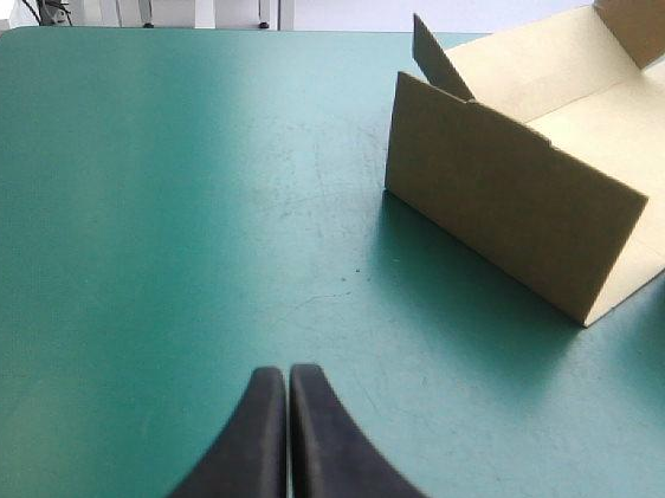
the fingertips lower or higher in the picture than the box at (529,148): lower
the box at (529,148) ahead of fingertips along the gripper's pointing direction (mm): 235
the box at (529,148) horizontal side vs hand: right
